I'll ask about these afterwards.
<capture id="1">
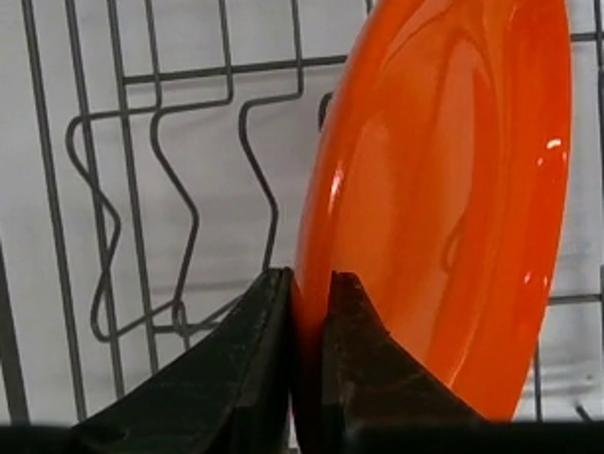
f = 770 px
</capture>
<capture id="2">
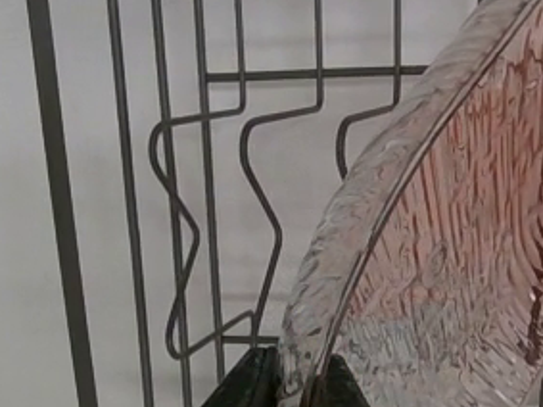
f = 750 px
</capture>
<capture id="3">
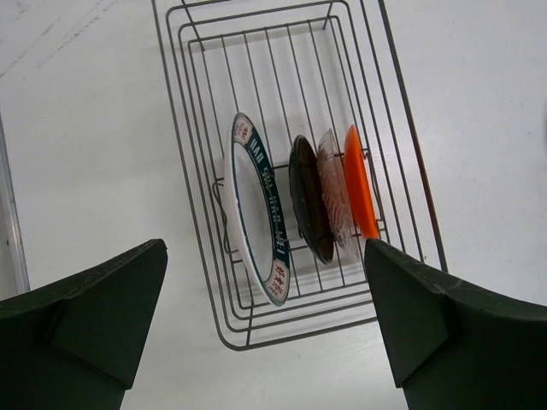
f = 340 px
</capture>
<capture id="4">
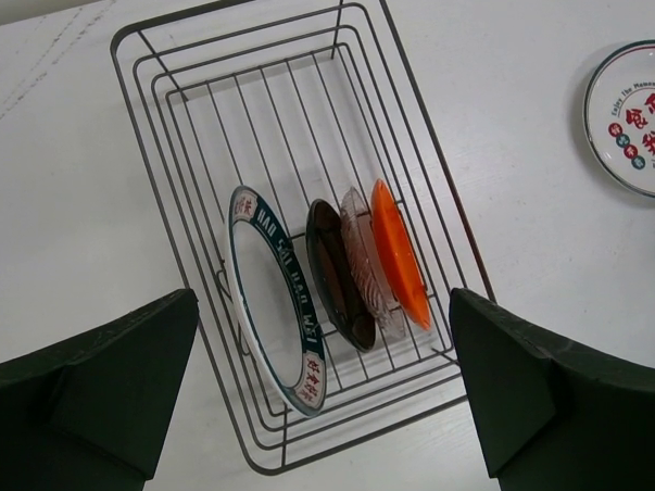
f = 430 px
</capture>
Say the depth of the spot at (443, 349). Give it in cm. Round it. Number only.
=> 48
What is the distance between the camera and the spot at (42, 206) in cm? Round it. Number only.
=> 46
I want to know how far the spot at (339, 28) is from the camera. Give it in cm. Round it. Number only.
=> 50
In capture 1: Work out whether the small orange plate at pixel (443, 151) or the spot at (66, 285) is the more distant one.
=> spot at (66, 285)
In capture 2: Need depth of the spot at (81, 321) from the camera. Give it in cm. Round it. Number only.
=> 36
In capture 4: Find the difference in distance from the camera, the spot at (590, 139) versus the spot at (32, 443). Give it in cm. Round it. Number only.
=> 45
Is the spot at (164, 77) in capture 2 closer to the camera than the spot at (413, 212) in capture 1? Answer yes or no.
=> no
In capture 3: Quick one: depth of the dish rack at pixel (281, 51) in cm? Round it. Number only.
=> 47
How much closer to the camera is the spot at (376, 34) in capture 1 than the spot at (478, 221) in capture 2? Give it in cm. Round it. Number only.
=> 6
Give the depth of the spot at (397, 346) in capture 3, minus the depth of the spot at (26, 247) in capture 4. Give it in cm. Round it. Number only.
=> -34
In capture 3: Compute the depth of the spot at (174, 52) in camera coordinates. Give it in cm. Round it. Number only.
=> 46
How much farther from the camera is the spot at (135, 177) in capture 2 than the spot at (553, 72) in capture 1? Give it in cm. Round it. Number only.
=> 14
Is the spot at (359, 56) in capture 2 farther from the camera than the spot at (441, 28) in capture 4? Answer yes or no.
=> no
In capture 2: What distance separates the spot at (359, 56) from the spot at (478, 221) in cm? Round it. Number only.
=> 14
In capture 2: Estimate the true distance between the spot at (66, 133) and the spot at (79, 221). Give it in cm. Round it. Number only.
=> 4
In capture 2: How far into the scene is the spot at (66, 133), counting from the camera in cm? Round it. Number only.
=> 34
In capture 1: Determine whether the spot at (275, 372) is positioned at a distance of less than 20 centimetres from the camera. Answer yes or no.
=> yes
